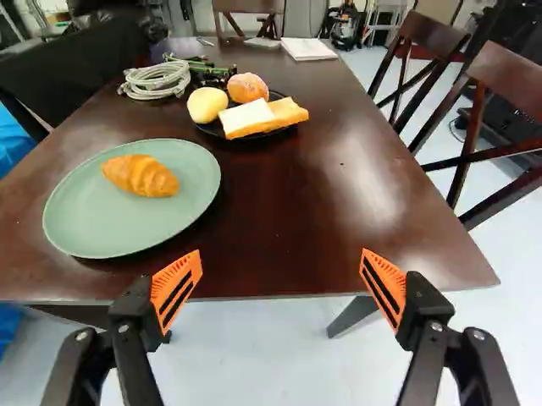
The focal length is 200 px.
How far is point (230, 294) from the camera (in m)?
0.237
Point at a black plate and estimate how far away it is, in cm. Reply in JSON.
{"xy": [203, 128], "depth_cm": 44.4}
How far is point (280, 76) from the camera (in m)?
0.654
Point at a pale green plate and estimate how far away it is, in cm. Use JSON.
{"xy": [92, 221], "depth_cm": 29.0}
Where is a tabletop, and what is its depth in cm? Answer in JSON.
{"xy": [313, 186], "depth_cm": 35.3}
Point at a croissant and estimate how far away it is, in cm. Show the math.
Position in the image: (141, 176)
Edges: (105, 175), (175, 175)
Size in pixels = 175 - 105 = 70 px
True size ≈ 11.1 cm
Depth = focal length × true size / size in pixels = 200 × 11.1 / 70 = 31.7 cm
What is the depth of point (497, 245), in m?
1.088
